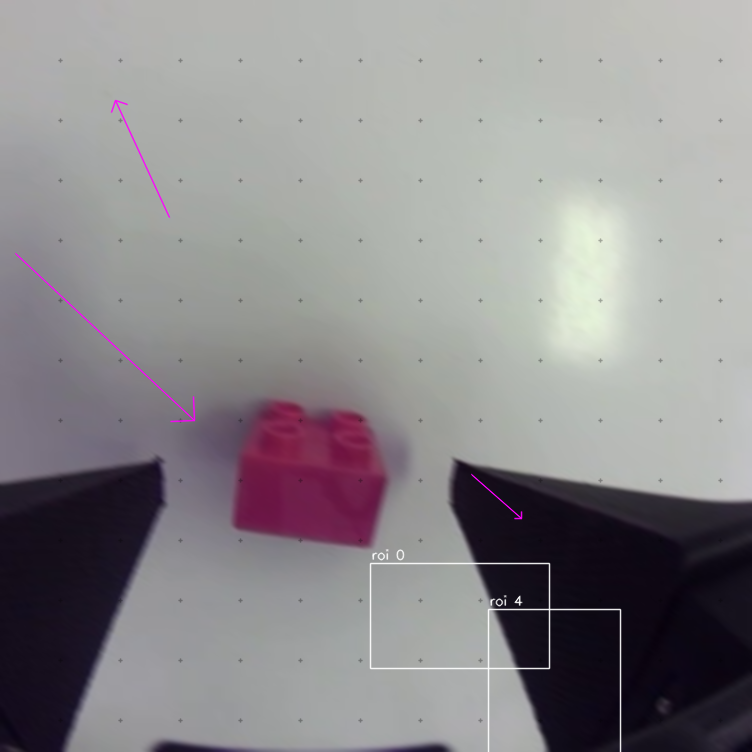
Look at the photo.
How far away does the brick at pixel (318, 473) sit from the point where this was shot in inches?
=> About 3.6 inches.
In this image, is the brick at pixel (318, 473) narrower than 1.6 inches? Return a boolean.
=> True
